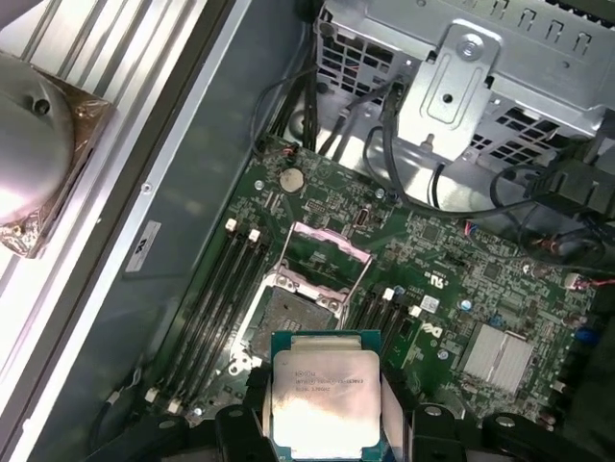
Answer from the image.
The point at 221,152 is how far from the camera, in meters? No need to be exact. 0.26 m
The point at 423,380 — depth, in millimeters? 307 mm
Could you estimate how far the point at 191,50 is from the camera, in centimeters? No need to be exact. 17 cm
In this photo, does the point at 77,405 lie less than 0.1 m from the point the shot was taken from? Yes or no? No
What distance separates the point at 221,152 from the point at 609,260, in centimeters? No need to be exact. 31 cm
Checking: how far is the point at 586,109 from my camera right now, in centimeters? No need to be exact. 24 cm
